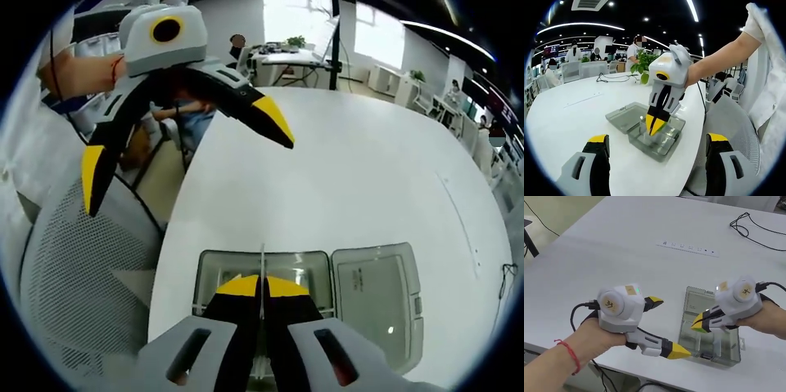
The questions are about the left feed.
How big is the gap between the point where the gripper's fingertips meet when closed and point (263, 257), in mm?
21

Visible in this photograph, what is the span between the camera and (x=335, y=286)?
0.131m

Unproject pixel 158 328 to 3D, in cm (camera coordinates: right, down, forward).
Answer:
(-12.0, 14.8, 12.9)

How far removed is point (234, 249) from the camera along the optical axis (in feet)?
0.630

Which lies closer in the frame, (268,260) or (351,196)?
(268,260)

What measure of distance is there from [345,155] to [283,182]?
13.9cm

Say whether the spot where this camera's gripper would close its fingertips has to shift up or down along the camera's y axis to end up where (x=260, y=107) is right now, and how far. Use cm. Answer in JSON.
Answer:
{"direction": "up", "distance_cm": 13.3}

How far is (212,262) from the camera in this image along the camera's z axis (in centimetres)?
14.3

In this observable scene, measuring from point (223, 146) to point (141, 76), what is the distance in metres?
0.216

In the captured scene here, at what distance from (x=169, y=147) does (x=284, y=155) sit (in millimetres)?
1741

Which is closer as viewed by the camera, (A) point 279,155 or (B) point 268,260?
(B) point 268,260

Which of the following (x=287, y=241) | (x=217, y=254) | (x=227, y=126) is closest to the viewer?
(x=217, y=254)

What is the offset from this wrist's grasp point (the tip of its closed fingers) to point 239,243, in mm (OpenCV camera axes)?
(-31, -11, 71)

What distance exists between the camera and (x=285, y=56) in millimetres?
586

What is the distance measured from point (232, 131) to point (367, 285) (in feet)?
1.167

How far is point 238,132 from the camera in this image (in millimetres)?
342

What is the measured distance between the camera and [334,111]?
15.99 inches

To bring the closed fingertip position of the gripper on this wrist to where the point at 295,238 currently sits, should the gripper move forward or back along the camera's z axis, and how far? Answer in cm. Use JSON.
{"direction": "forward", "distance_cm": 7.1}

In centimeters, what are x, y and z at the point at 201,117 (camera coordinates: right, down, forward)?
(-36.4, -49.5, 90.9)

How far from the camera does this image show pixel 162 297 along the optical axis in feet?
0.504

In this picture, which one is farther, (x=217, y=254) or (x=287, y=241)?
(x=287, y=241)

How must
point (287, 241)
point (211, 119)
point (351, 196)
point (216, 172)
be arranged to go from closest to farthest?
1. point (287, 241)
2. point (351, 196)
3. point (216, 172)
4. point (211, 119)

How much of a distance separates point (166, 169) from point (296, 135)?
1.422m

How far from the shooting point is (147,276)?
17.3 cm

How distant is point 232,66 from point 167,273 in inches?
97.82

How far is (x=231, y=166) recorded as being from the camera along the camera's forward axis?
27.7 centimetres

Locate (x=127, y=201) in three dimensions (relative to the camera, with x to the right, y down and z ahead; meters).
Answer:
(-0.172, 0.002, 0.172)
